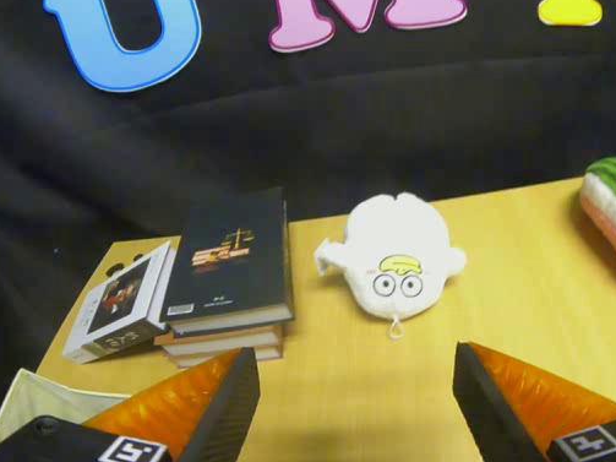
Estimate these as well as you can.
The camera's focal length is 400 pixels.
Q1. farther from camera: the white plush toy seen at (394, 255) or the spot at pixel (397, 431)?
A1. The white plush toy seen at (394, 255).

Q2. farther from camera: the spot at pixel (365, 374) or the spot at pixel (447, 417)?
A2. The spot at pixel (365, 374).

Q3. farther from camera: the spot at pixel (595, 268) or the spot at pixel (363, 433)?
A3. The spot at pixel (595, 268).

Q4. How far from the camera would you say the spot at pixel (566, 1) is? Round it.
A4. About 51 centimetres.

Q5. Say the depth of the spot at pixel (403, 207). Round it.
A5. About 53 centimetres.

